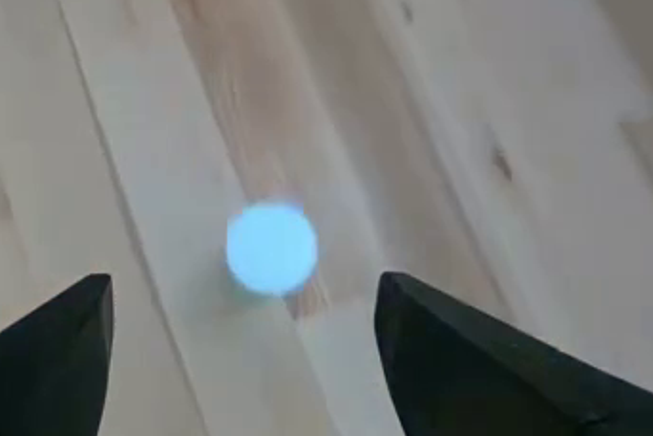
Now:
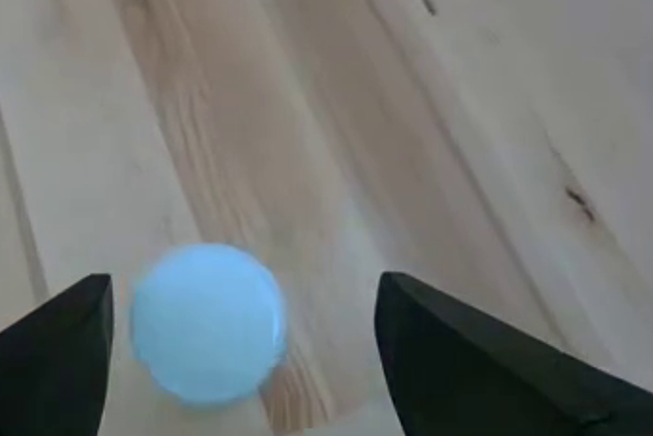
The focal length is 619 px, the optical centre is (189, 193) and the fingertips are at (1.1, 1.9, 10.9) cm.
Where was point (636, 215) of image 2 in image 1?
[541, 174]
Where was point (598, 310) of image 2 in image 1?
[516, 254]
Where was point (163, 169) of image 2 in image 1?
[213, 136]
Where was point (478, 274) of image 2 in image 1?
[435, 225]
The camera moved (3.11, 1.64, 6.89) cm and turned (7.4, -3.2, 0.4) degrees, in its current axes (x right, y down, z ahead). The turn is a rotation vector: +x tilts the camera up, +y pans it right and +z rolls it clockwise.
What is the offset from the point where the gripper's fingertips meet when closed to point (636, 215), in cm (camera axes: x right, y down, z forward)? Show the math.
Match in image 1: (541, 174)
Lens distortion: small
Without the rotation = (541, 174) rotated by (-7.4, 3.2, -0.4) degrees = (590, 252)
Disparity in x = 590 − 636 = -46 px
Pixels from centre = 590 − 189 = 401 px
Depth = (focal length × move right − pixels from centre × move ahead) ÷ disparity = (619 × 3.11 − 401 × 6.89) ÷ (-46) = (1925.09 − 2762.89) ÷ (-46) = -837.8 ÷ (-46) = 18.2 cm
Right of the camera ≈ 13.3 cm
Down from the camera ≈ 0.6 cm
Offset = (right, down, depth) − fingertips = (13.3, 0.6, 18.2) − (1.1, 1.9, 10.9) = (12.2, -1.3, 7.3) cm
Between the fingers? no
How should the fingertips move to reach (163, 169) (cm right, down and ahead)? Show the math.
Match in image 1: (213, 136)
Lens distortion: small
Without the rotation = (213, 136) rotated by (-7.4, 3.2, -0.4) degrees = (248, 216)
Disparity in x = 248 − 163 = 85 px
Pixels from centre = 248 − 189 = 59 px
Depth = (focal length × move right − pixels from centre × move ahead) ÷ disparity = (619 × 3.11 − 59 × 6.89) ÷ 85 = (1925.09 − 406.51) ÷ 85 = 1518.58 ÷ 85 = 17.9 cm
Right of the camera = (x − centre x) × depth ÷ focal length = (163 − 189) × 17.9 ÷ 619 = -0.8 cm
Down from the camera = (y − centre y) × depth ÷ focal length = (169 − 193) × 17.9 ÷ 619 = -0.7 cm
Offset = (right, down, depth) − fingertips = (-0.8, -0.7, 17.9) − (1.1, 1.9, 10.9) = (-1.9, -2.6, 7.0) cm
Between the fingers? no
